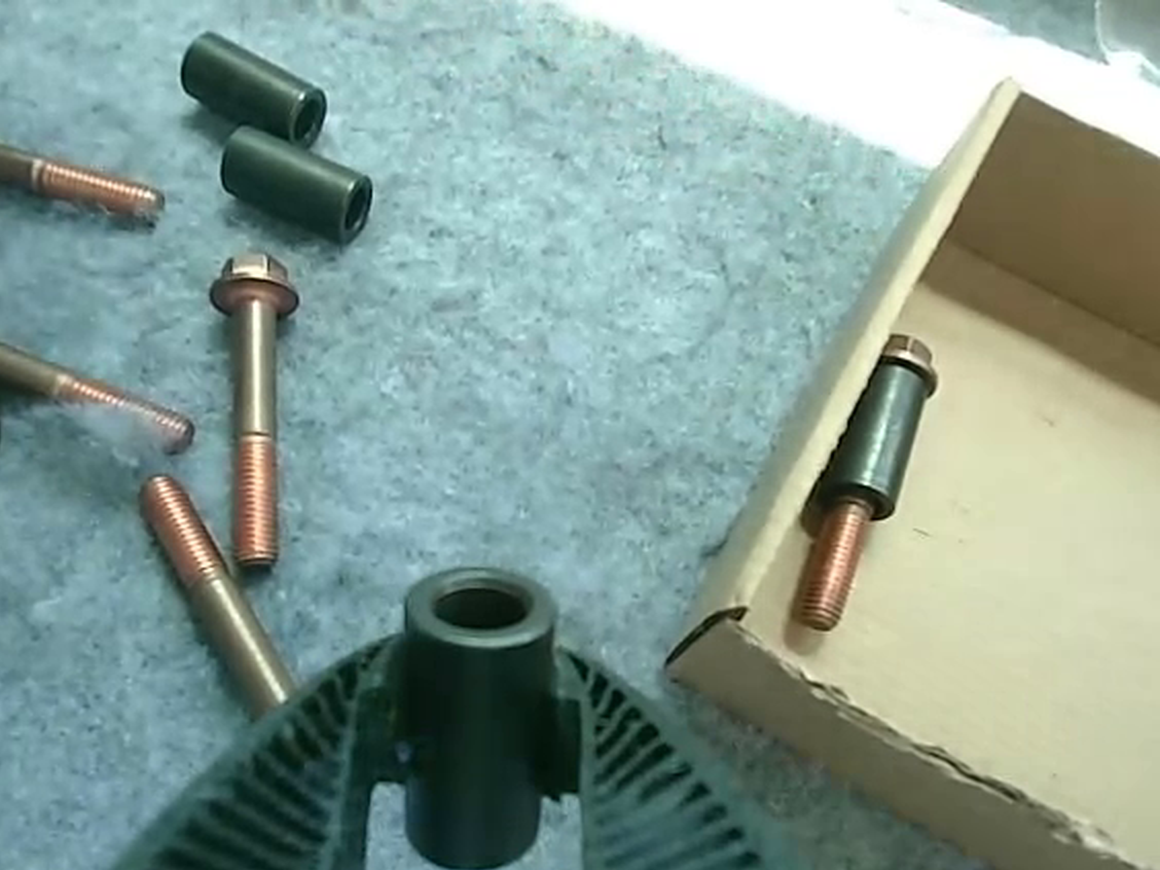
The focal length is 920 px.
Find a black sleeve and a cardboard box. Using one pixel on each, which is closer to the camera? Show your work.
Black sleeve: at (478, 751), depth ≈ 11.2 cm
Cardboard box: at (1037, 597), depth ≈ 22.0 cm
Comparison: 11.2 < 22.0
Closer: black sleeve
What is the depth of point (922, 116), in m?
0.28
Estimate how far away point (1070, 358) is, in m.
0.25
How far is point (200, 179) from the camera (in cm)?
24.4
